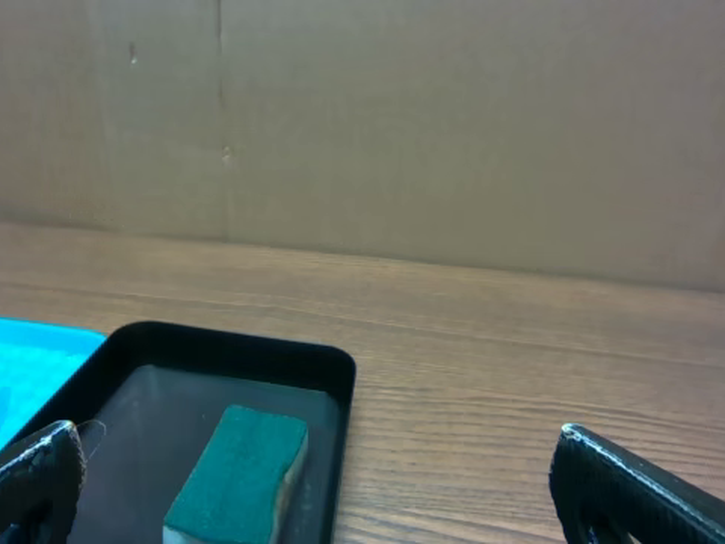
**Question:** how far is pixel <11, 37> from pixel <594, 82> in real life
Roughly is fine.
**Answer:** Roughly 26 inches in a straight line.

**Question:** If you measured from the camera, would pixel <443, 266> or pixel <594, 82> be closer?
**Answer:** Pixel <594, 82> sits closer.

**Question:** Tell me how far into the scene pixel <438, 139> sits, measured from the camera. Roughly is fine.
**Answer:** 23 inches, roughly.

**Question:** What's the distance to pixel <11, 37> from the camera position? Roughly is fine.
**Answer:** Estimated at 21 inches.

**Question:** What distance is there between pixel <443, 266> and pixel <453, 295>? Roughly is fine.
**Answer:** They're about 3 inches apart.

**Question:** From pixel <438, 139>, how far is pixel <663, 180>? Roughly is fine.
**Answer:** Estimated: 10 inches.

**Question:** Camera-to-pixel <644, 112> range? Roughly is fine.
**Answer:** Roughly 22 inches from the viewpoint.

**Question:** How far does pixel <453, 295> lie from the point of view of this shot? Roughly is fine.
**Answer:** About 22 inches from the camera.

